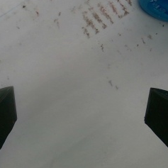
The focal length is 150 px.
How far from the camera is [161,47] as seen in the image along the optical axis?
0.688 feet

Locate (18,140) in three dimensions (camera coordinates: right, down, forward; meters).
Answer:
(-0.080, 0.068, 0.177)

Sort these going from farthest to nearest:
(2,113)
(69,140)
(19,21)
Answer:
1. (69,140)
2. (19,21)
3. (2,113)

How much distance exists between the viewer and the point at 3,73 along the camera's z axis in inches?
6.66

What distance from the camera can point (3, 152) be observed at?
173 millimetres

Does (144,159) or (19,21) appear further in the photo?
(144,159)

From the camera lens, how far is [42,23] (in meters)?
0.18

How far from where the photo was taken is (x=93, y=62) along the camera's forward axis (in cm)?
19.2

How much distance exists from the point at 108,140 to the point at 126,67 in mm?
95

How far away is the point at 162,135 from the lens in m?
0.09

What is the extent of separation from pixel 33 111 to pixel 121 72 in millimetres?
119

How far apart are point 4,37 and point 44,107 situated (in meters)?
0.10

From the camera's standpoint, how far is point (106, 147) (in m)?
0.20

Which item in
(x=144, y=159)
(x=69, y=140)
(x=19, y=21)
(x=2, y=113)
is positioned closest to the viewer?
(x=2, y=113)

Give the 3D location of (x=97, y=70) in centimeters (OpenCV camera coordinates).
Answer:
(1.6, -1.7, 19.3)

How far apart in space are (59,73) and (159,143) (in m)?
0.16

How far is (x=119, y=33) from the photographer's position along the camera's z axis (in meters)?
0.20

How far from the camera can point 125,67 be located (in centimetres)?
20.1

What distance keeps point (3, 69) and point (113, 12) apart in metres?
0.15

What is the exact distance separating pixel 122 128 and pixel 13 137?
0.14 metres

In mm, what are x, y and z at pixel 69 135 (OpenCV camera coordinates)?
(-18, 64, 190)

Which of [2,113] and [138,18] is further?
[138,18]

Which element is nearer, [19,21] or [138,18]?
[19,21]
